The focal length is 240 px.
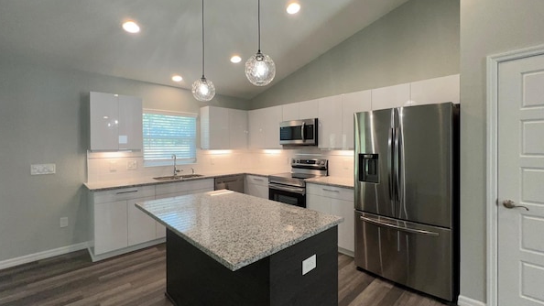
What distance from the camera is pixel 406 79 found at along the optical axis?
308 centimetres

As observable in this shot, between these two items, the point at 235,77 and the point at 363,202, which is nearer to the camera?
the point at 363,202

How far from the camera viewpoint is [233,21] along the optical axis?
292 cm

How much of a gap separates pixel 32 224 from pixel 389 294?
4.23m

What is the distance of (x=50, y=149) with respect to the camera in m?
3.17

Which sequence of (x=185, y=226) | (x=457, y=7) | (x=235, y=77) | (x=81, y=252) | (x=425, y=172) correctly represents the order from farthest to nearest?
(x=235, y=77)
(x=81, y=252)
(x=457, y=7)
(x=425, y=172)
(x=185, y=226)

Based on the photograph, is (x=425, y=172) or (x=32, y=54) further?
(x=32, y=54)

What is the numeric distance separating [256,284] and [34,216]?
3370 millimetres

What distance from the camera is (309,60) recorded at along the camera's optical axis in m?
4.13

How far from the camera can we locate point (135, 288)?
2505mm

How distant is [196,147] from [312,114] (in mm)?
2267

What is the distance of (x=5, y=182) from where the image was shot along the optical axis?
292 cm

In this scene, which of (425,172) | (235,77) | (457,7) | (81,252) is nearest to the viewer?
(425,172)

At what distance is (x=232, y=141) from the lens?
474cm

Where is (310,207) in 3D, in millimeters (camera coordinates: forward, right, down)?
(3410, 564, 780)

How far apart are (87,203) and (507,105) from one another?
484cm

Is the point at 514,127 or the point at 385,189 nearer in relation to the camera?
the point at 514,127

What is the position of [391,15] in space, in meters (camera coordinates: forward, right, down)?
(3.18, 1.65, -1.89)

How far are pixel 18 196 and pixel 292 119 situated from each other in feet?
12.3

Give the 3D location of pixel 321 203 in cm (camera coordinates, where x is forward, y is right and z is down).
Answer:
(328, 69, 70)

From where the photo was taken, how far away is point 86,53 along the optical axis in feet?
9.87

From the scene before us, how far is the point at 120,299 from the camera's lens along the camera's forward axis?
233cm

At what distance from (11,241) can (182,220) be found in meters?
2.88
